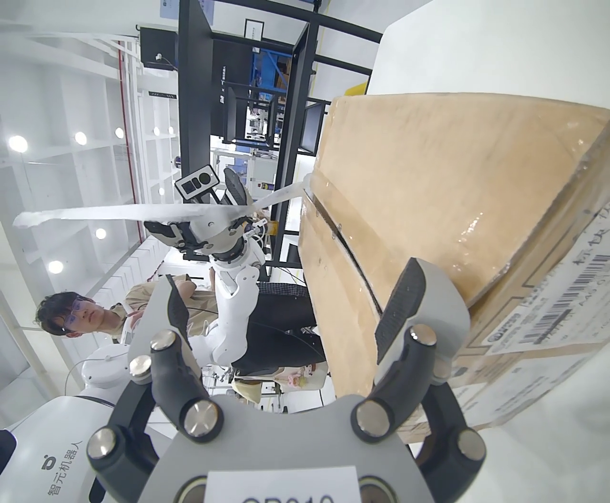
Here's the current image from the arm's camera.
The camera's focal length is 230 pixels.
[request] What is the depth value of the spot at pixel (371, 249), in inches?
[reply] 5.8 in
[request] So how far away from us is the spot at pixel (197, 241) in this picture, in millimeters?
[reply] 308 mm
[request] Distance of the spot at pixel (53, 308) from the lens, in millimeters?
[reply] 877 mm
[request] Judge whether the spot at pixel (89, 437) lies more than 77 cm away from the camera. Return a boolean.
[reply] False
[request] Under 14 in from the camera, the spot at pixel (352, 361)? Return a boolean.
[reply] True
